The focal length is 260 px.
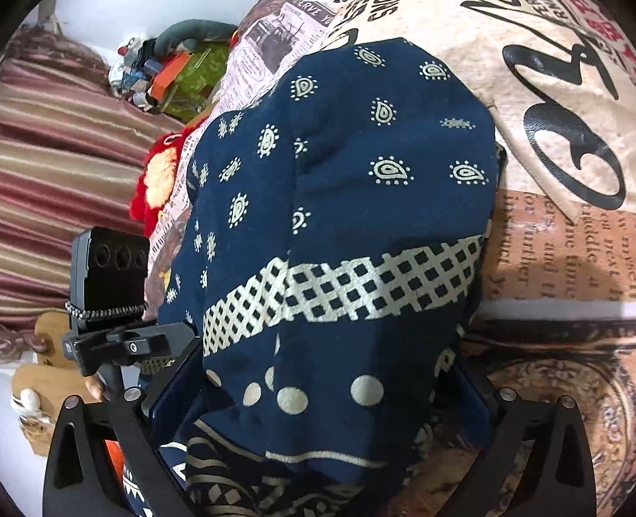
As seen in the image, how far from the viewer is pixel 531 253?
7.7 centimetres

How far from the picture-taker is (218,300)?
0.09 metres

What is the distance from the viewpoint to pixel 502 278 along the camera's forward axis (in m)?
0.08

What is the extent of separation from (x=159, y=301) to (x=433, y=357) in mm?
366

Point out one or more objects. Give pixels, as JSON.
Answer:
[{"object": "bedspread", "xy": [565, 150]}, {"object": "striped curtain", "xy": [45, 171]}]

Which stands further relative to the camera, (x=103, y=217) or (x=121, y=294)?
(x=103, y=217)

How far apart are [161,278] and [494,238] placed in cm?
37.8

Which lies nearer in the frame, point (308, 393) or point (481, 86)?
point (308, 393)

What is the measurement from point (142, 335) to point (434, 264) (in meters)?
0.14

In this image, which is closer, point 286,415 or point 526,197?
point 286,415

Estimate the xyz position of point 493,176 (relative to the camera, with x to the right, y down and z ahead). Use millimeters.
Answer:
(62, -29, 72)

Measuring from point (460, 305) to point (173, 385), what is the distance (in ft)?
0.33

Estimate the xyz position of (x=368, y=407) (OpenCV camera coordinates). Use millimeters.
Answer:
(14, 40, 60)

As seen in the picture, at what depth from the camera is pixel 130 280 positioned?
0.19 metres

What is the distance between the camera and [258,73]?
0.33m

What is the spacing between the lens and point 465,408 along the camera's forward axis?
0.07 metres

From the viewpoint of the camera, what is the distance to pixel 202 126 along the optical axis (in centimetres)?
39.0

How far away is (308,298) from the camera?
70mm
